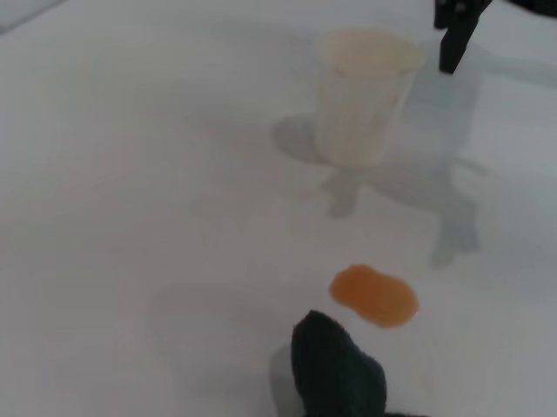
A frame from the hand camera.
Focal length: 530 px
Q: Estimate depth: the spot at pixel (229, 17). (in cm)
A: 57.4 cm.
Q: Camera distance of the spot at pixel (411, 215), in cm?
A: 35.1 cm.
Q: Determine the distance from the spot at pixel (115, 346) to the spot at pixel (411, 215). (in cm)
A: 20.2 cm.
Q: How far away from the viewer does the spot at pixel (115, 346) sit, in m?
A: 0.253 m.
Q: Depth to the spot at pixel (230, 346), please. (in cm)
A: 25.9 cm.
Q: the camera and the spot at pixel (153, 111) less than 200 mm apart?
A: No.
